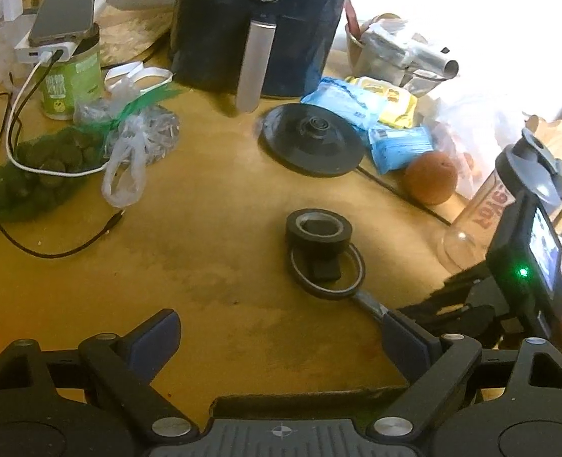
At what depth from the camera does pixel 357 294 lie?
0.40 metres

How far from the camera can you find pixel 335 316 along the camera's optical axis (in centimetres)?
38.3

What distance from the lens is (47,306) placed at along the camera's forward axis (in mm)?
307

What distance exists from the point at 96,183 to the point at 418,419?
43.0 cm

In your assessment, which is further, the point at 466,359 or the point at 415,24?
the point at 415,24

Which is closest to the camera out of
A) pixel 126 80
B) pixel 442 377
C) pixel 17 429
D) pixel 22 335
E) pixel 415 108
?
pixel 17 429

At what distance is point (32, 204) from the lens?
0.34m

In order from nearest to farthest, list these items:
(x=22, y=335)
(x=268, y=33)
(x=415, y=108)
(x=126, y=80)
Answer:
(x=22, y=335) < (x=268, y=33) < (x=126, y=80) < (x=415, y=108)

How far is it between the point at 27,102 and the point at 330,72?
0.56 meters

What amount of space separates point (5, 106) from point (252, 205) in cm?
42.5

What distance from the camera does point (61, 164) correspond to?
352 millimetres

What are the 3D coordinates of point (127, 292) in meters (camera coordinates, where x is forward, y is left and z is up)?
(0.342, 0.151, -0.062)

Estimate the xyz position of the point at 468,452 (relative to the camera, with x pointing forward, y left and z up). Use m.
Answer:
(0.049, -0.032, -0.038)

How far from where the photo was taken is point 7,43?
480mm

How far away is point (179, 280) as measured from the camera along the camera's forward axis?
36.4 cm

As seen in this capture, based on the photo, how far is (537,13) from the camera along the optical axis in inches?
29.38

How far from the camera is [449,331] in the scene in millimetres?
276

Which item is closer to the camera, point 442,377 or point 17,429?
point 17,429

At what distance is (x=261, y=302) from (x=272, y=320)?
21 mm

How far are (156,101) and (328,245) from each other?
312 millimetres

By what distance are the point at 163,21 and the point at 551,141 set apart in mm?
798

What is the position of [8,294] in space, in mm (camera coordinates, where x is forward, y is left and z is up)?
(299, 274, -66)

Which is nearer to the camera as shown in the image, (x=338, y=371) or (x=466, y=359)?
(x=466, y=359)
